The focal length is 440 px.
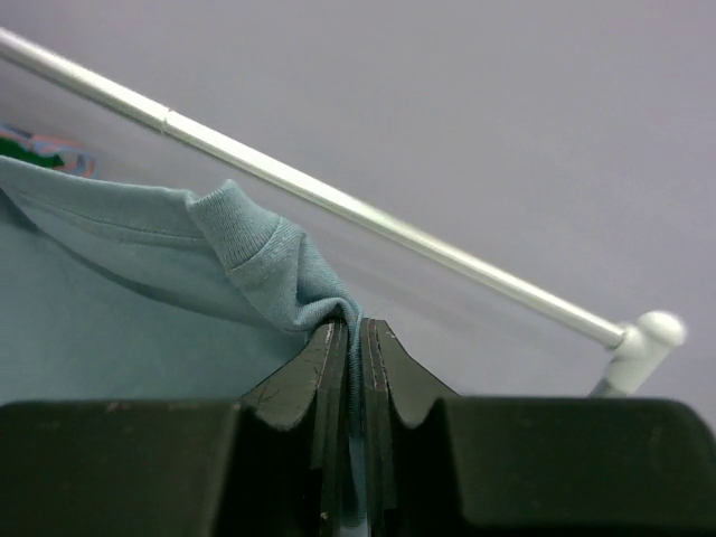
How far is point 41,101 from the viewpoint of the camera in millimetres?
603

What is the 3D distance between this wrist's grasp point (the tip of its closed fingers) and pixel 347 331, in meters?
0.023

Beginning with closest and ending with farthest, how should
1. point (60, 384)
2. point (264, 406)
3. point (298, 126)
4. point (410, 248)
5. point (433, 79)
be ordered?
point (264, 406)
point (60, 384)
point (410, 248)
point (433, 79)
point (298, 126)

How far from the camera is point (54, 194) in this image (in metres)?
0.181

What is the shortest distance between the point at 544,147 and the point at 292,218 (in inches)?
12.10

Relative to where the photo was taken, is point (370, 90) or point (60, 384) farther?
point (370, 90)

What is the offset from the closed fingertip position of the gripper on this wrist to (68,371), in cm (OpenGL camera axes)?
(-13.3, -2.8, -5.4)

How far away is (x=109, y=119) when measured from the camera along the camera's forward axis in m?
0.589

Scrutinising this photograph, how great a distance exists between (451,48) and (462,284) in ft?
0.883

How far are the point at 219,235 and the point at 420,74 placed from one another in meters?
0.395

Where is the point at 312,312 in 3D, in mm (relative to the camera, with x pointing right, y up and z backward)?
(-13, -14, -139)

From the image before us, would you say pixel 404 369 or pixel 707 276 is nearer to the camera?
pixel 404 369

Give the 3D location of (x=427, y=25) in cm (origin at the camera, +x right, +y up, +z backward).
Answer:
(7.6, 25.0, -45.2)

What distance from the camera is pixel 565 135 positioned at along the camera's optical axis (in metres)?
0.459

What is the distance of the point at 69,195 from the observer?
17.7 centimetres

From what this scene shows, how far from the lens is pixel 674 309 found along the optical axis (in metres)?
0.495

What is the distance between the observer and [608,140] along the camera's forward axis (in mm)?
451

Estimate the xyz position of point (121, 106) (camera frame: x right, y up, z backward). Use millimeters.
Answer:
(-185, 127, -347)

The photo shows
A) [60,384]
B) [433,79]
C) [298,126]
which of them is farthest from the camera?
[298,126]

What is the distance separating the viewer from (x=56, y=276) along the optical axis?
20.8cm

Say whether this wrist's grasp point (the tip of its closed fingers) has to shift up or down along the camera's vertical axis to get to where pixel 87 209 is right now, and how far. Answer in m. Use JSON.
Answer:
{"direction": "up", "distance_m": 0.044}

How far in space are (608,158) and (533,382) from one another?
290 mm

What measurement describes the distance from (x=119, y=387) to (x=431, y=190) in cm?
39.8

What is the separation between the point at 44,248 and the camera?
0.208 metres

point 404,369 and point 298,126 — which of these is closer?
point 404,369

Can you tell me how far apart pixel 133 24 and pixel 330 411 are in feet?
2.000

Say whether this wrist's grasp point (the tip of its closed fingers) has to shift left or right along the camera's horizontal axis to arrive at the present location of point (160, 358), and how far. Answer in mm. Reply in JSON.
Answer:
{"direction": "left", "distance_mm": 88}
